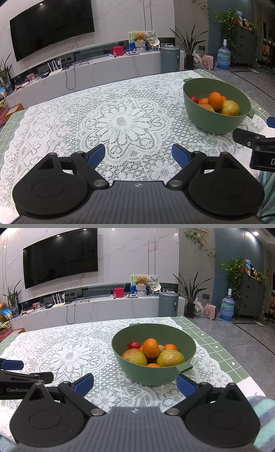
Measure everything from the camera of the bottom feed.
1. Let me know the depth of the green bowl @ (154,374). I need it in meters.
It's about 0.227m away.
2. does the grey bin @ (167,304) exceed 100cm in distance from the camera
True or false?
True.
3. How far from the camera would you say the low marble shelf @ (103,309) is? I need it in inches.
62.3in, roughly.
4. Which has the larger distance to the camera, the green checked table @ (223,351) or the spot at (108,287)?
the spot at (108,287)
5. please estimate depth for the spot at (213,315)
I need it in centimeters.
About 179.8cm from the camera.
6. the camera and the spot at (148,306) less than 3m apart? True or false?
True.
